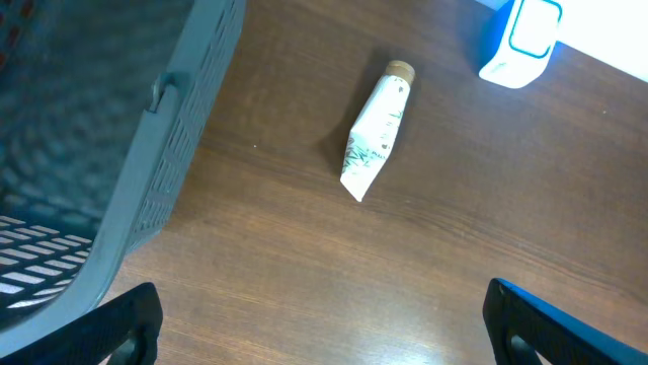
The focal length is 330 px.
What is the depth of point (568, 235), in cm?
57.0
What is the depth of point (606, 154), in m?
0.612
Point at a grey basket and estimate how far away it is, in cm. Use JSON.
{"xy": [99, 132], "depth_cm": 43.1}
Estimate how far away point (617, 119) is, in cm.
62.7
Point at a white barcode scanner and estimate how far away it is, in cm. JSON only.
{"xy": [518, 45], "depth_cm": 51.5}
